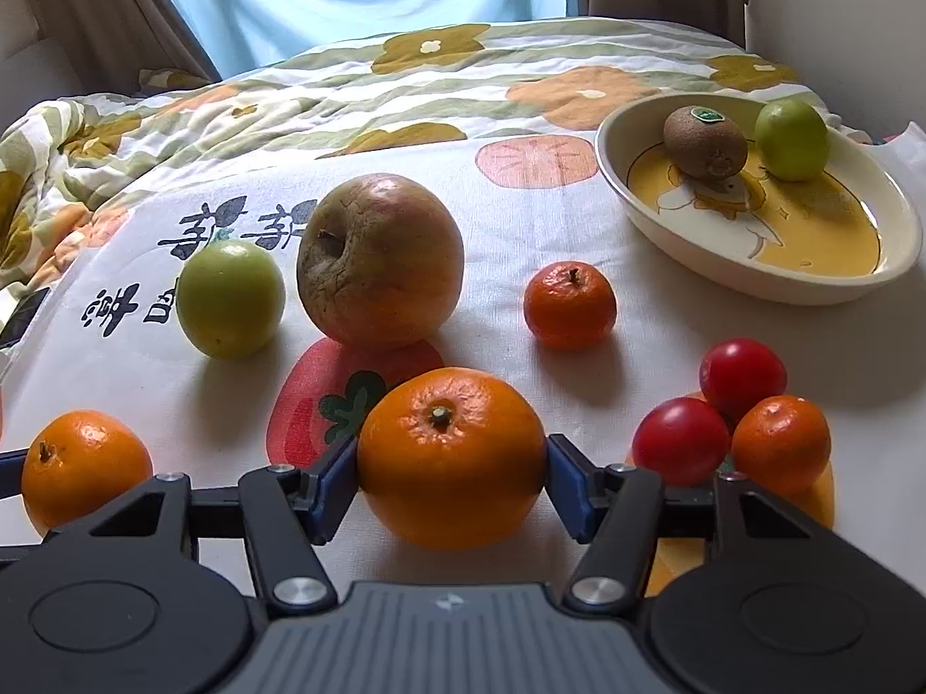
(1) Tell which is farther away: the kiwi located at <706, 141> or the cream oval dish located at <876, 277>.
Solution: kiwi
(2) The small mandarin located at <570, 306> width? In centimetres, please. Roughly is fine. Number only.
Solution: 4
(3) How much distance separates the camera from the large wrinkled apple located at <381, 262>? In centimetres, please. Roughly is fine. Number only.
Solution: 18
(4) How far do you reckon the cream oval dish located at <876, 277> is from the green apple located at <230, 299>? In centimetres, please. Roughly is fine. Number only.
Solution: 29
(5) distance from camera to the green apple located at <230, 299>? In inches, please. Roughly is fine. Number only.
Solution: 8
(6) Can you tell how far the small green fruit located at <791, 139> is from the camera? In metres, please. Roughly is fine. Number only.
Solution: 0.24
